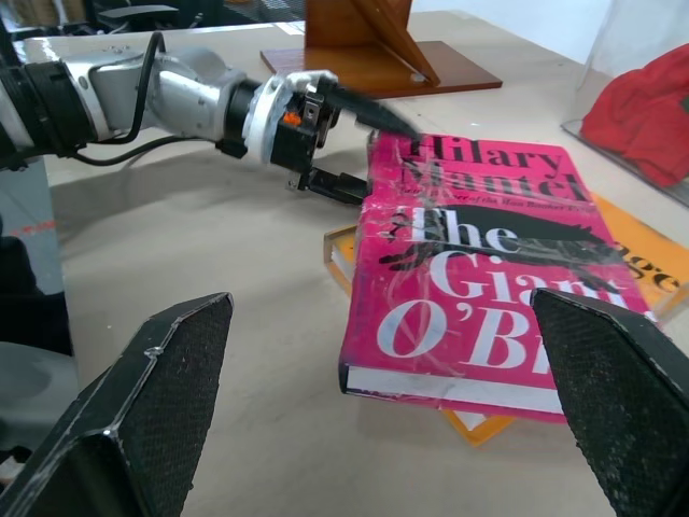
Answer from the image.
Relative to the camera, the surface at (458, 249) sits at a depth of 24 cm.
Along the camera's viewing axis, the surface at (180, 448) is 7 cm out.
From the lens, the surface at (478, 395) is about 19 cm away.
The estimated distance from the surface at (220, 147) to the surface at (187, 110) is 4 cm.
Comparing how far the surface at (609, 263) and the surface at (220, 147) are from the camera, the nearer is the surface at (609, 263).
